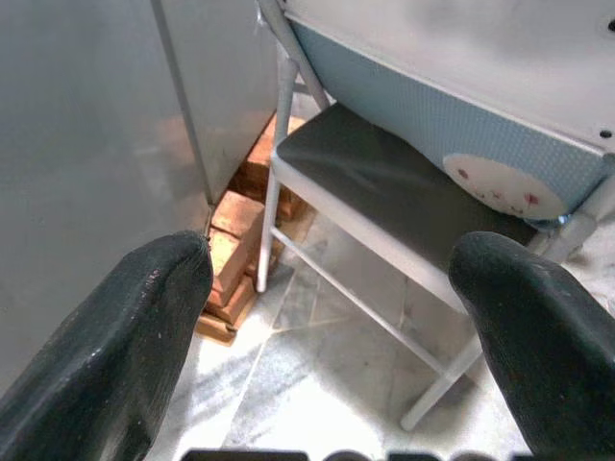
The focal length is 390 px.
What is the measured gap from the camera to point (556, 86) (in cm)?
25.9

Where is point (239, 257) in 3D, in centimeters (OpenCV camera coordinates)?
(-14.1, 5.3, 78.1)

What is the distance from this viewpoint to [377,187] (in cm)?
56.5

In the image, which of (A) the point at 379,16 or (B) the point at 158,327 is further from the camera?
(A) the point at 379,16

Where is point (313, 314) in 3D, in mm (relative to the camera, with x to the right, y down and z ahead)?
(7, 187, 877)

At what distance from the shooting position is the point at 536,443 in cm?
7.2

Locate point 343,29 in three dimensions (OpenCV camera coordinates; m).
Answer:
(0.031, -0.193, 0.371)

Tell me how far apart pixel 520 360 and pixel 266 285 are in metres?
0.86

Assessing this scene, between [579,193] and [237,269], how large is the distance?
0.60 metres

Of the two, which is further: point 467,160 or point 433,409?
point 433,409

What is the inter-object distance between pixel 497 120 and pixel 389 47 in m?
0.11

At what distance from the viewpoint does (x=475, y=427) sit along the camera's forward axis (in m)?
0.73

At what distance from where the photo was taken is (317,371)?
2.628 ft

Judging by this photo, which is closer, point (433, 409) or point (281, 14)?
point (281, 14)

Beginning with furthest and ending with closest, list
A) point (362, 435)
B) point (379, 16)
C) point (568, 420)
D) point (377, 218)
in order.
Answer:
1. point (362, 435)
2. point (377, 218)
3. point (379, 16)
4. point (568, 420)

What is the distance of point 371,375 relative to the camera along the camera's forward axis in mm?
794

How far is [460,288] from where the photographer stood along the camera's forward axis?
98mm

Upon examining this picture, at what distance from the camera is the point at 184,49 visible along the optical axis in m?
0.56

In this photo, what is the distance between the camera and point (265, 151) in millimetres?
901

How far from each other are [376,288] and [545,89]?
0.69m

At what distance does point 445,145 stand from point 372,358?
0.53m

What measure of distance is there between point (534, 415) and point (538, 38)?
0.809 ft

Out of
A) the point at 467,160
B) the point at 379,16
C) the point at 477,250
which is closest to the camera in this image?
the point at 477,250
